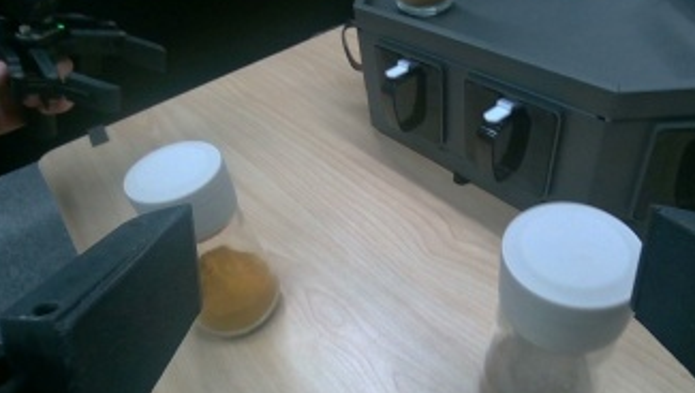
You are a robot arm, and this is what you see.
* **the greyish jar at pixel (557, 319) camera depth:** 168 millimeters
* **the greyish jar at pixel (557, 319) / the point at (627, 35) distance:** 288 millimeters
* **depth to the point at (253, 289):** 312 millimeters
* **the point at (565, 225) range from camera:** 183 millimeters
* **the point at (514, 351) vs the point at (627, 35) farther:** the point at (627, 35)
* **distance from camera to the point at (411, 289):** 338 millimeters
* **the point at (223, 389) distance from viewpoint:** 299 millimeters
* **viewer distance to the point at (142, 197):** 246 millimeters
